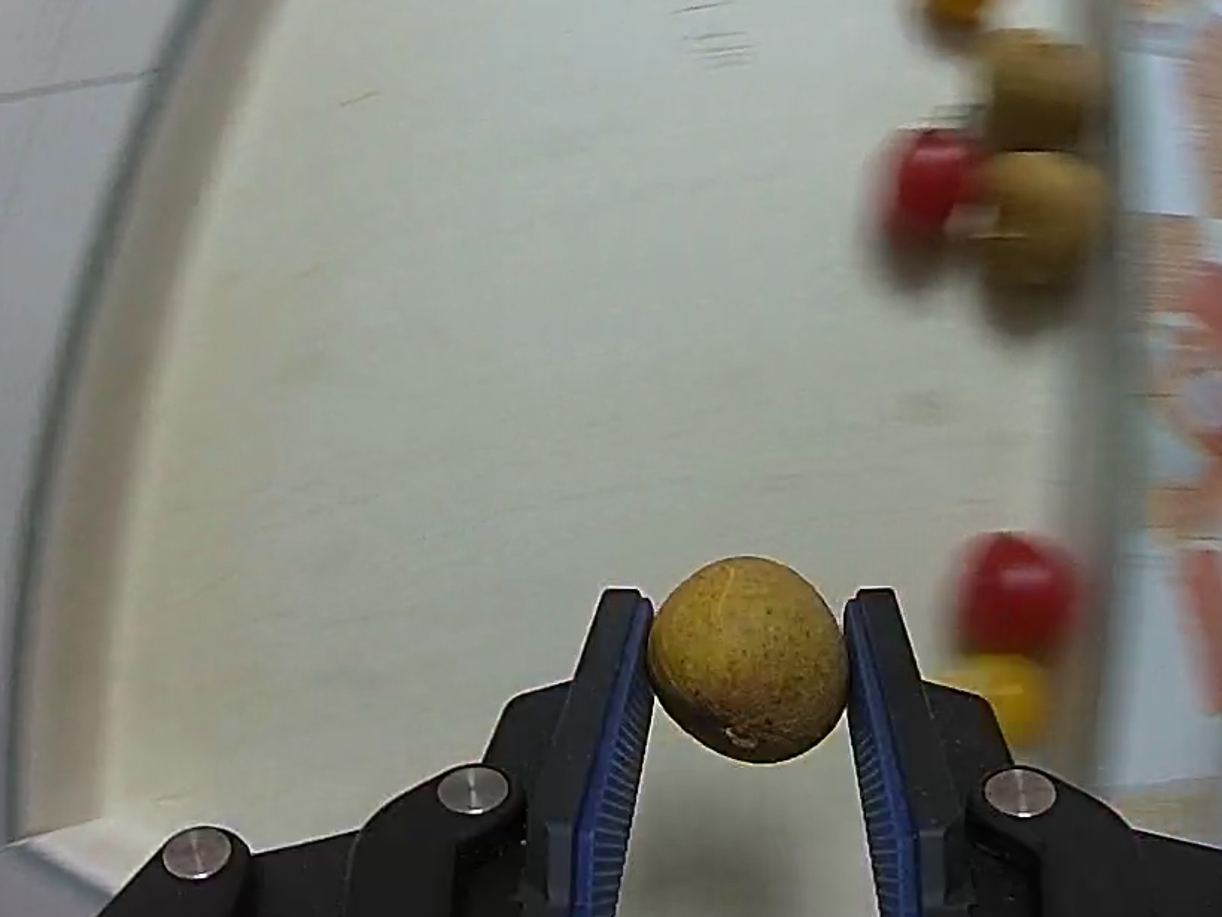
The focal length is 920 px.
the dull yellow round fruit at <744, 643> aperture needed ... 0.026 m
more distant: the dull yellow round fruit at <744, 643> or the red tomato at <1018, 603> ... the red tomato
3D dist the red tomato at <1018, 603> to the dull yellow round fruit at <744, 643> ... 0.078 m
